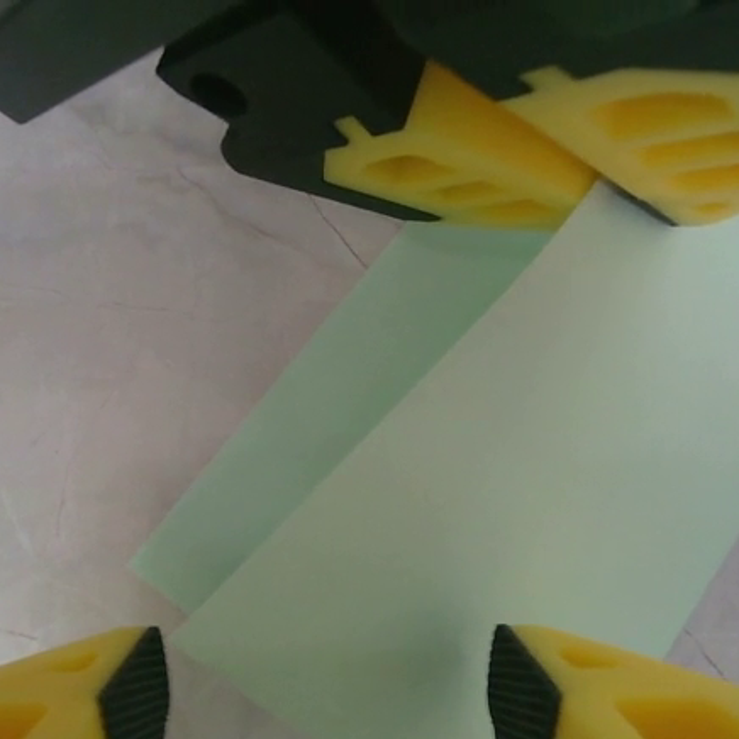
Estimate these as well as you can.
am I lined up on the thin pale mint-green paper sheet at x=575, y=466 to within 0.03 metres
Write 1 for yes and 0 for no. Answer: 0
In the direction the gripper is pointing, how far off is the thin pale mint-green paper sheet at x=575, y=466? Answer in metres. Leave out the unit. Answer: 0.037
